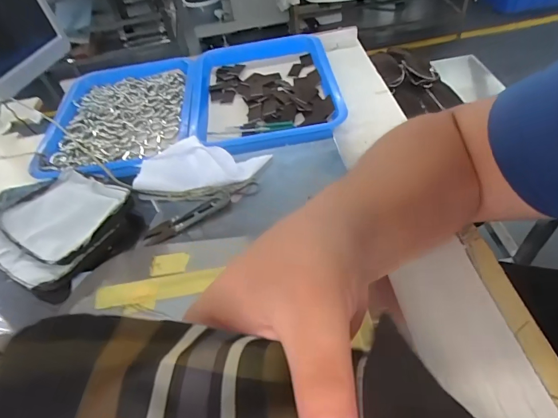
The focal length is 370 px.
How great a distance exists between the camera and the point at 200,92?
61.9 centimetres

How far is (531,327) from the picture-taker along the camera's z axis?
326 millimetres

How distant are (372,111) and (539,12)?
85.59 inches

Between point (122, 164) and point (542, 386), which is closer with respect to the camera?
point (542, 386)

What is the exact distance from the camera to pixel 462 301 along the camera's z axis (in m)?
0.345

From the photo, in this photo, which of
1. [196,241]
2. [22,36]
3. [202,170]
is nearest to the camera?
[196,241]

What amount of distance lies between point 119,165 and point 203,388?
0.413 meters

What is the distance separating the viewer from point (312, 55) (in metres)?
0.656

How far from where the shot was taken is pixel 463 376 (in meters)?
0.301

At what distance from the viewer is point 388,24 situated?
2177 millimetres

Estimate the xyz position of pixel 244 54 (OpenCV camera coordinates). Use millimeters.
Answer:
(-61, -277, 668)

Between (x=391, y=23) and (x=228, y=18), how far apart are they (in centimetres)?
108.4

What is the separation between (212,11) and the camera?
7.607 ft

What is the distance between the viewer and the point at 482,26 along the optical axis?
6.609 ft

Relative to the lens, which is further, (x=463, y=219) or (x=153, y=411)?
(x=463, y=219)

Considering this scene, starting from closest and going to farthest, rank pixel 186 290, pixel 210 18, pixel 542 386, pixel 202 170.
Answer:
pixel 542 386
pixel 186 290
pixel 202 170
pixel 210 18

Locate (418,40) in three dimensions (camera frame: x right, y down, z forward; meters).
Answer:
(0.786, -0.955, 2.101)

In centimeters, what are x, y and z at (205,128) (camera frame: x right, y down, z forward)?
(-10.7, -11.8, 54.7)

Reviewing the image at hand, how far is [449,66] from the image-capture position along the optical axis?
102.4 cm

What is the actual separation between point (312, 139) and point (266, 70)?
0.757 ft

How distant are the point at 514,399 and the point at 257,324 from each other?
25.0 cm

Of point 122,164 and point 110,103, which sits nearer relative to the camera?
point 122,164

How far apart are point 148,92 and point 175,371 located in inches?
23.09
